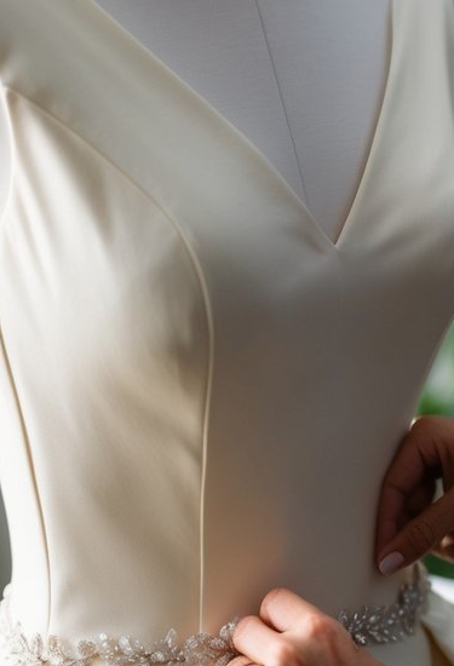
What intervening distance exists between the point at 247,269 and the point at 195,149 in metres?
0.08

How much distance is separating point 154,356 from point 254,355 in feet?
0.21

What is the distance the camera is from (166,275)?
762 millimetres

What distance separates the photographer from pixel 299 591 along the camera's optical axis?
853 mm

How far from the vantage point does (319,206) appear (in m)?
0.86

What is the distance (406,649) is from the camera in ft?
3.00

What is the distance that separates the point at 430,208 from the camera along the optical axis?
891 mm

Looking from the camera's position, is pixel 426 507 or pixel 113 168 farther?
pixel 426 507

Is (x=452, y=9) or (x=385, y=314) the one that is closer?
(x=385, y=314)

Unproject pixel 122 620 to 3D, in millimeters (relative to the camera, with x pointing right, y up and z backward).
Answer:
(-67, -184, -831)

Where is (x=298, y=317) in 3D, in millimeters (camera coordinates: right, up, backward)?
(44, 9, -804)

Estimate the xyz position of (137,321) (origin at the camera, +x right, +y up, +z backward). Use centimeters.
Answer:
(-5, 1, -76)

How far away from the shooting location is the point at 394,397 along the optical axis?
889 millimetres

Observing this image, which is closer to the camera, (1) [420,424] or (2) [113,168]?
(2) [113,168]

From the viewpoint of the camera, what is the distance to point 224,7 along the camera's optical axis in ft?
2.92

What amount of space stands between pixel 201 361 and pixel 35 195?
0.14m

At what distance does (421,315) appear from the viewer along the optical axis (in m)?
0.88

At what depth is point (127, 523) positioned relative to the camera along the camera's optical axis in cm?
82

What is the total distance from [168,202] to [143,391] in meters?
0.11

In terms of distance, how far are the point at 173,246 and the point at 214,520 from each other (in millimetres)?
173

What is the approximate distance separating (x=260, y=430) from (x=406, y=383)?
5.4 inches
